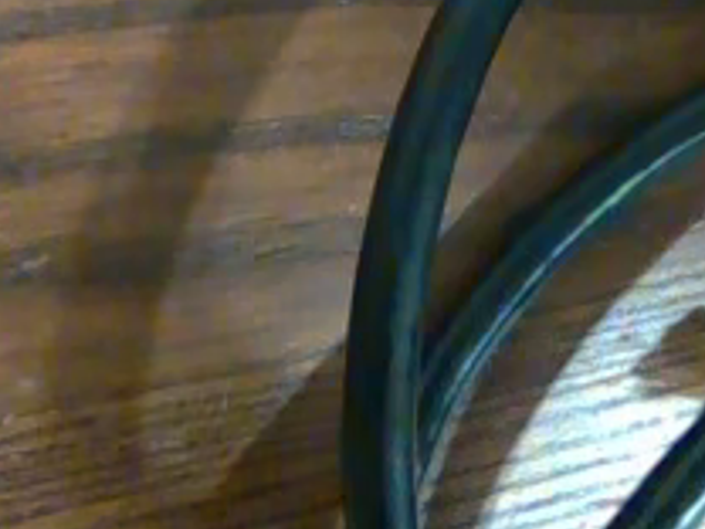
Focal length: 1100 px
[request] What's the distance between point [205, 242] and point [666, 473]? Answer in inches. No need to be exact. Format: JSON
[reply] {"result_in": 2}
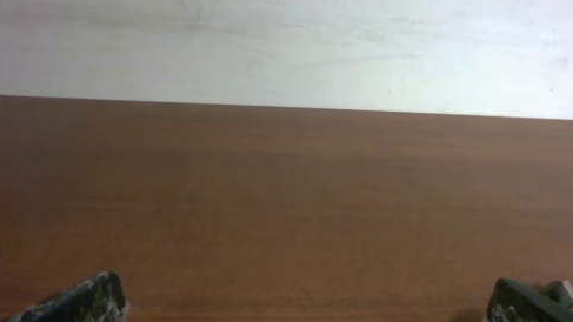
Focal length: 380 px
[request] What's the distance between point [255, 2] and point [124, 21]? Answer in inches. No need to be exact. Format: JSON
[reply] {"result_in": 8}
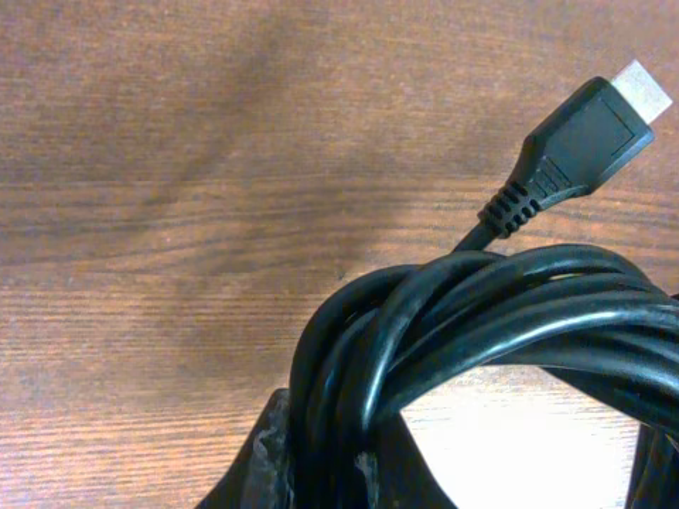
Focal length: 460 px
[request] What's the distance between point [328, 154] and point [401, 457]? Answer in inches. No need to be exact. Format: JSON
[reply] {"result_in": 6}
